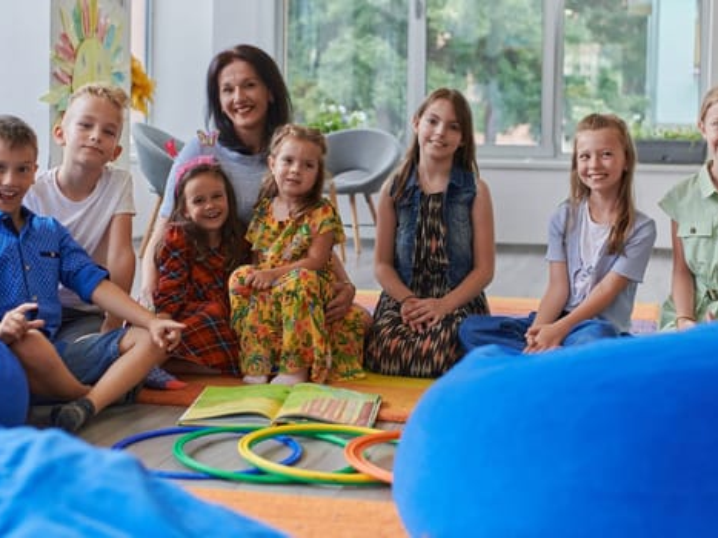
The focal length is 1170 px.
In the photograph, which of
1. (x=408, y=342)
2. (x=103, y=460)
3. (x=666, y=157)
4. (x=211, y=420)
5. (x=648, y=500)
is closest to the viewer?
(x=103, y=460)

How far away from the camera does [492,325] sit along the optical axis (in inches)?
130

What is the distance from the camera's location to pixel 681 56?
27.6 feet

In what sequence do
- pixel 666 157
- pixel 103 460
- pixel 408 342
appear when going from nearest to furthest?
pixel 103 460
pixel 408 342
pixel 666 157

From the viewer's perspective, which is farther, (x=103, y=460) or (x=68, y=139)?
(x=68, y=139)

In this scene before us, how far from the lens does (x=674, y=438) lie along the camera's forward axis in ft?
4.85

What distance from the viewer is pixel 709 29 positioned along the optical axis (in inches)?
322

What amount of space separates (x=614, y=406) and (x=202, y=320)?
194 cm

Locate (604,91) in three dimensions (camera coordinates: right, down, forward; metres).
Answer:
(1.81, -1.30, 8.56)

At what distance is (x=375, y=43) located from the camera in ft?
28.8

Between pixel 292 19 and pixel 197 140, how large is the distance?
5.56 metres

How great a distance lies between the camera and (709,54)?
319 inches

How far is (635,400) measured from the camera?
1503 millimetres

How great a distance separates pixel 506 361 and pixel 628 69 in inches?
282

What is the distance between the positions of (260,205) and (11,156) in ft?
2.74

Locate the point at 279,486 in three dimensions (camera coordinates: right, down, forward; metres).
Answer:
(-0.15, 0.41, 2.22)

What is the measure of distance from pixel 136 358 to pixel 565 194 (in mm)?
5808

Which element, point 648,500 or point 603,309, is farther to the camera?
point 603,309

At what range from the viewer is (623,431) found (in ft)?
4.92

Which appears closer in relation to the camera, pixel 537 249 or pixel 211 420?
pixel 211 420

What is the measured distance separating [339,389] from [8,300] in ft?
2.83

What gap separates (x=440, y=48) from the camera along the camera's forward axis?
343 inches

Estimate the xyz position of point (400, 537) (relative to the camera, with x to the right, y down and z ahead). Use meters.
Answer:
(0.07, 0.44, 1.89)
